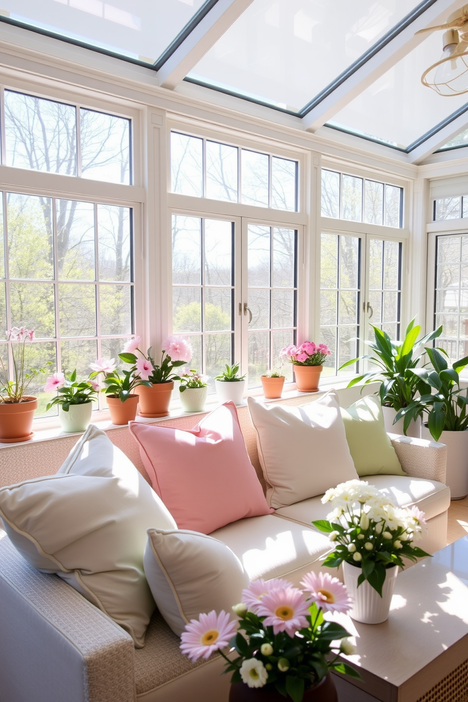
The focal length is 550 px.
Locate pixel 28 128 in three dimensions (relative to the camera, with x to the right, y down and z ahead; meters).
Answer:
(-0.98, -1.06, 2.61)

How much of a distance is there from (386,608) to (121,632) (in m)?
0.82

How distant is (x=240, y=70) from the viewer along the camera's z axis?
3176mm

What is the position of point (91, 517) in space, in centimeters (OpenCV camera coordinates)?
(-41, 48, 157)

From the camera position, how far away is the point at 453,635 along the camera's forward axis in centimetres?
160

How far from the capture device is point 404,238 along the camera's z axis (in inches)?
195

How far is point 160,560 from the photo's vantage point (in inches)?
58.2

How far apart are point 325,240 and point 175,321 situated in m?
1.58

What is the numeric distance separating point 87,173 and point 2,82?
541mm

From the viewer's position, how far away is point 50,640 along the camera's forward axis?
133 cm

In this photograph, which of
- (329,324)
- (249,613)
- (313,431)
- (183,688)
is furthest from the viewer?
(329,324)

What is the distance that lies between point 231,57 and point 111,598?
2819mm

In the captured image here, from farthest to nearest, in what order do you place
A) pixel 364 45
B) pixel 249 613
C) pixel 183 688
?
pixel 364 45 → pixel 183 688 → pixel 249 613

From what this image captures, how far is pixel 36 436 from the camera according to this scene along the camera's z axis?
2.54 m

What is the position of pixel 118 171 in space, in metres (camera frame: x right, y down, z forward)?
(-0.62, -0.96, 2.95)

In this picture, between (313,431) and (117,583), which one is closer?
(117,583)

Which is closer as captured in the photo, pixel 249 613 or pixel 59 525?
pixel 249 613

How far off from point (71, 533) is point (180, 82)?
2.54 metres

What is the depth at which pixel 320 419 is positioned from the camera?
2.88 meters

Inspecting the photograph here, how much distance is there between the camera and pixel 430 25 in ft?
10.4

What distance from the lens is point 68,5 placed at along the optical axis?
2.45m

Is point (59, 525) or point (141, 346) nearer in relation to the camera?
point (59, 525)

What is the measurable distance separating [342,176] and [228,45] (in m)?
1.64
